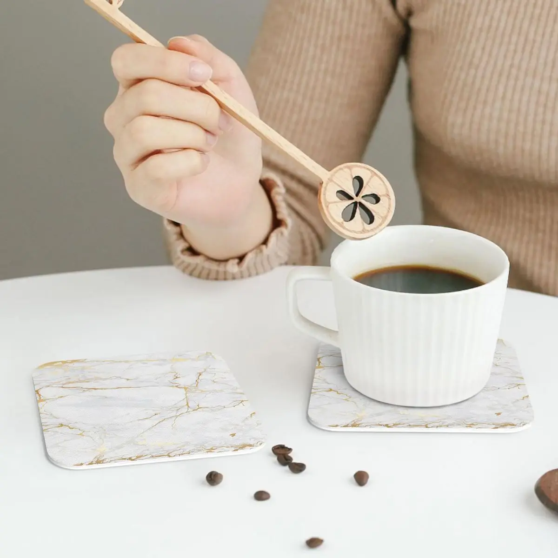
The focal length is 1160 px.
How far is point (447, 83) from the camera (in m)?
0.79
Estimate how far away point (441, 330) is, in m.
0.53
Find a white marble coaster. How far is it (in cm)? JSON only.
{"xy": [143, 410], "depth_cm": 54.0}
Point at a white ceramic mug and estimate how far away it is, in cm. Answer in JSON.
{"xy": [413, 322], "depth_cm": 52.7}
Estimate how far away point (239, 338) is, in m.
0.61
